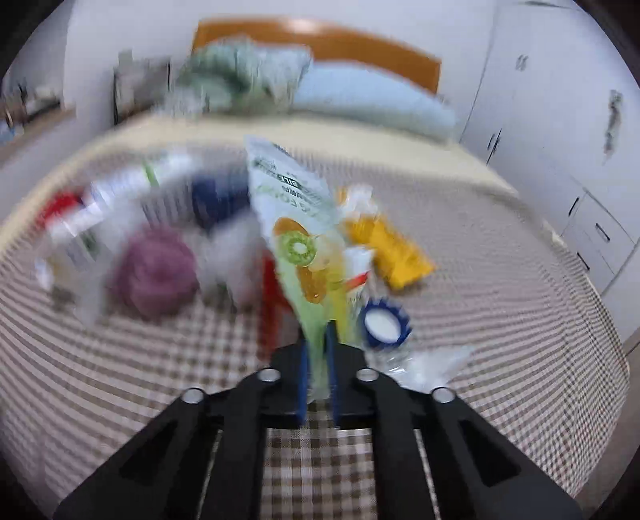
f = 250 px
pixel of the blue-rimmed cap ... (383,324)
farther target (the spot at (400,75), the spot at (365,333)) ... the spot at (400,75)
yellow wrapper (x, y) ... (395,251)
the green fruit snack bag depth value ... 13.2 centimetres
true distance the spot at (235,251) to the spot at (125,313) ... 12.7 centimetres
